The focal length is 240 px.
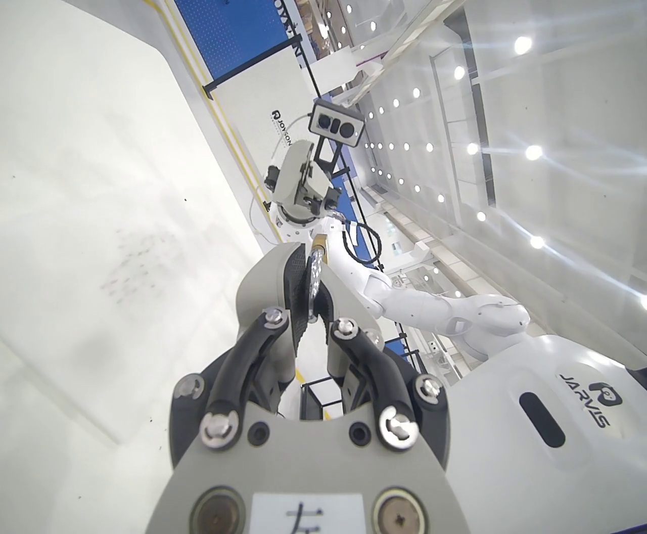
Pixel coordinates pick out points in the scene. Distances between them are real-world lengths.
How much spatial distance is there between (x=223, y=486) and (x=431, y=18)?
650.6 cm

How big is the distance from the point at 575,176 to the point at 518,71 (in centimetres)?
193.8

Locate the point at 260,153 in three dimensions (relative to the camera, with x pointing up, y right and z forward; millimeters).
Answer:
(1349, -650, 2851)

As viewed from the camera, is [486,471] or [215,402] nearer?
[215,402]

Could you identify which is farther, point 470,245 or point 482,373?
point 470,245

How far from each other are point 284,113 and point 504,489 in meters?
3.113

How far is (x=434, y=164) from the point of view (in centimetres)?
598.9

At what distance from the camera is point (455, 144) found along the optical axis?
5.240 meters

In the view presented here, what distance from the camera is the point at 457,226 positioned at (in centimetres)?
614.0

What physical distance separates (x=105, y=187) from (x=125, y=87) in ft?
0.695

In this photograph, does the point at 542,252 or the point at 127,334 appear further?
the point at 542,252

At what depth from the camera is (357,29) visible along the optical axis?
18.141 ft

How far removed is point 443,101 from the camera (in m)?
5.034

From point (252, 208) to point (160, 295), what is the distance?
9.027ft

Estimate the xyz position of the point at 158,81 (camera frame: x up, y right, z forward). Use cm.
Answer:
(36.5, -30.8, 45.0)

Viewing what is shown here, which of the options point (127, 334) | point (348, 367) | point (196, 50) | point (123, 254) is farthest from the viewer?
point (196, 50)

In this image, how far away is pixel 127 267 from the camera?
26.3cm

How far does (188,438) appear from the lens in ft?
0.205

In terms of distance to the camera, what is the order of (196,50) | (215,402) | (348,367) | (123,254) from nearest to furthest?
1. (215,402)
2. (348,367)
3. (123,254)
4. (196,50)

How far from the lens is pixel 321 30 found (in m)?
5.456

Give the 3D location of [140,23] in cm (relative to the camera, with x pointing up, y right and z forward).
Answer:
(184.9, -132.4, 163.9)

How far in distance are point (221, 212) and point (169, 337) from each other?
0.328 meters

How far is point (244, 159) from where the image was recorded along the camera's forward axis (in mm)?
2896
